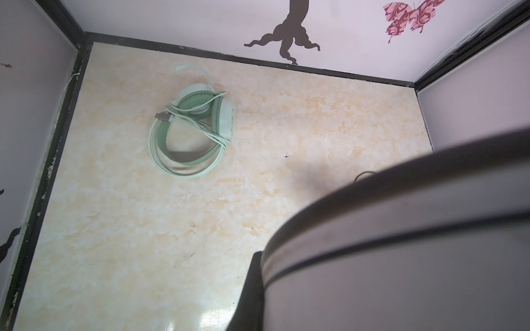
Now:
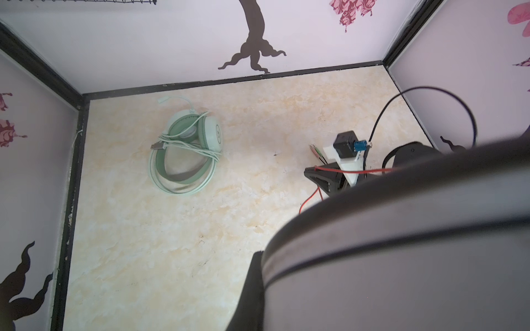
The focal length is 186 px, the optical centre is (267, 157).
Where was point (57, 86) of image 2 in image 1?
[57, 15]
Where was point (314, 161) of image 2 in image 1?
[325, 173]
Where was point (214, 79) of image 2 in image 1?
[236, 55]
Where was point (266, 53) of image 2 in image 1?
[299, 42]
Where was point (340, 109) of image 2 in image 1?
[361, 124]
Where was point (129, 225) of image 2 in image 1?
[116, 195]
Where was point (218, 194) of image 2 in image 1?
[219, 184]
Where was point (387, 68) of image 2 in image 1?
[417, 92]
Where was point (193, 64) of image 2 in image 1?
[218, 33]
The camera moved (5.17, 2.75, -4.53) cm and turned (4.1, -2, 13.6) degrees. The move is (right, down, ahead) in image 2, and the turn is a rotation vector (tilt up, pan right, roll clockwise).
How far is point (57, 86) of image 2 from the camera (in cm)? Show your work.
In image 1: (57, 15)
Lens distortion: small, but non-square pixels can throw off triangulation
Depth by eye: about 52.9 cm
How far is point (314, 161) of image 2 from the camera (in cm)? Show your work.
In image 1: (325, 173)
Lens distortion: small
Without the rotation = (325, 173) rotated by (-4.1, 2, -13.6) degrees = (336, 171)
Shift in x = 336 - 314 = 22 px
Pixels from centre = 336 - 267 = 69 px
Depth = (focal length * move right - pixels from centre * move ahead) / shift = (186 * 5.17 - 69 * (-4.53)) / 22 = (961.62 - (-312.57)) / 22 = 1274.19 / 22 = 57.9 cm
